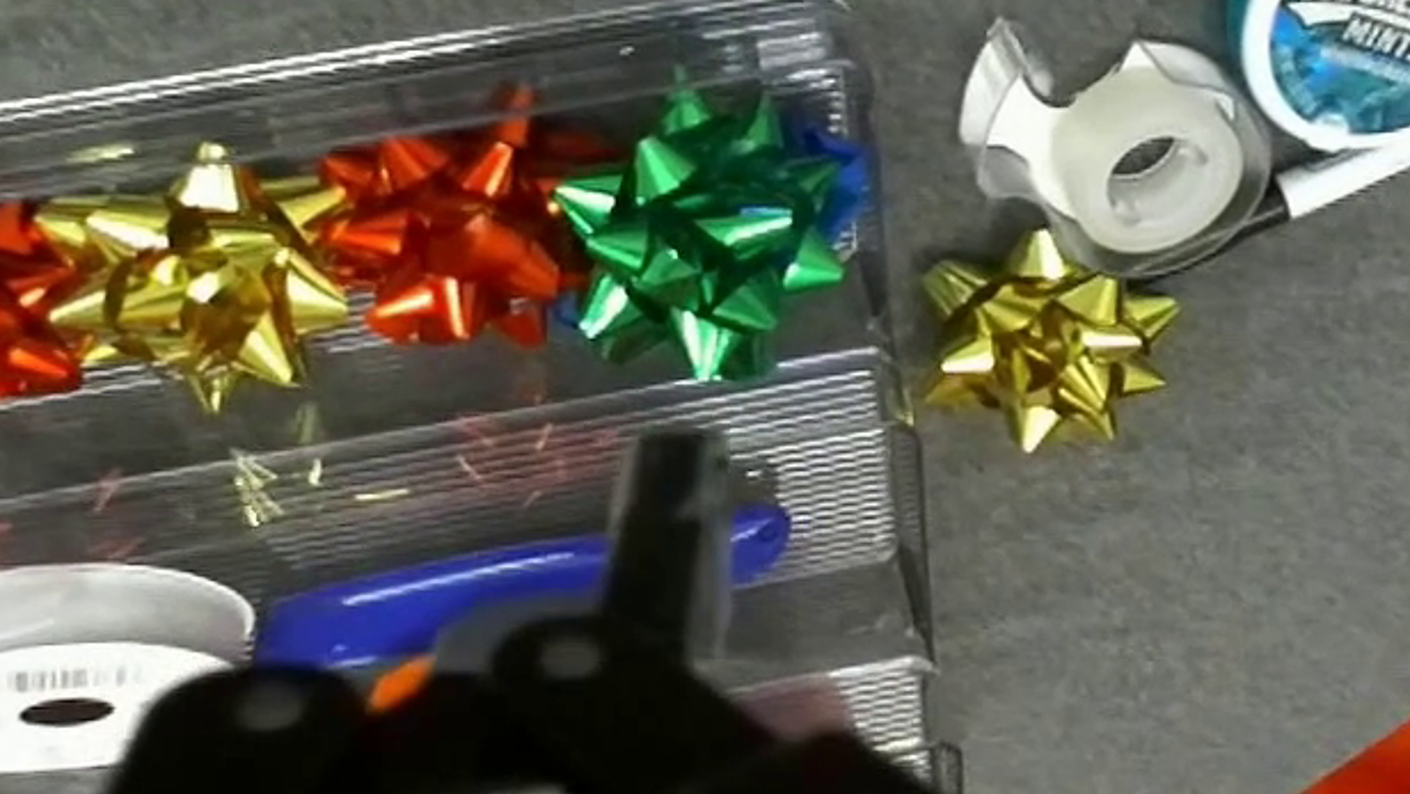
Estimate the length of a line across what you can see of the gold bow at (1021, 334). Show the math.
Actual size ≈ 6.6 cm
Opposite edges: (924, 287), (1144, 394)
Size in the image = sqrt((1144 - 924)^2 + (394 - 287)^2) = 245 px
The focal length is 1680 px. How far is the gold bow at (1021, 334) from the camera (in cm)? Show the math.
Distance = focal length * actual size / size in the image = 1680 * 6.6 / 245 = 45.3 cm
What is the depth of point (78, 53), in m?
0.36
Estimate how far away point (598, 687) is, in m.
0.11
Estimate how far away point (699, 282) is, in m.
0.37
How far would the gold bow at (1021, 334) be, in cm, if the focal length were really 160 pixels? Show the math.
Distance = focal length * actual size / size in the image = 160 * 6.6 / 245 = 4.3 cm
